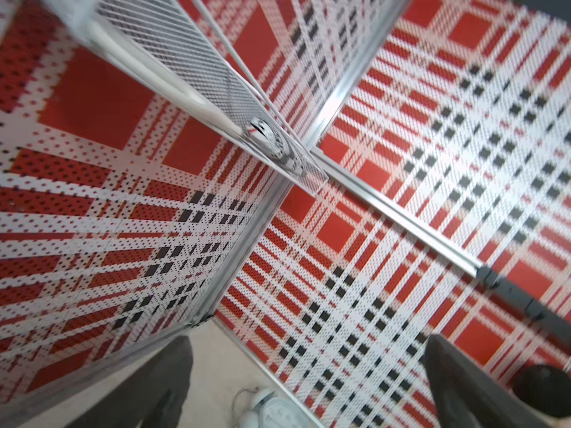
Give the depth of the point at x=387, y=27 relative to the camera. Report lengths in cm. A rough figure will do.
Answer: ~52cm.
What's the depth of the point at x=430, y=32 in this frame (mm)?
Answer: ~500mm.
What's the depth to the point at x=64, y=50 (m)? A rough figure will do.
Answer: ~0.18m.
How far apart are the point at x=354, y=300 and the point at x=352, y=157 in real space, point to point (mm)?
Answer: ~313mm.
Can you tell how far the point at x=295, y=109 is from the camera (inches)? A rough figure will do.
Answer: ~18in.
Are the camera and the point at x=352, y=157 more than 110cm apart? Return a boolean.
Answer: False
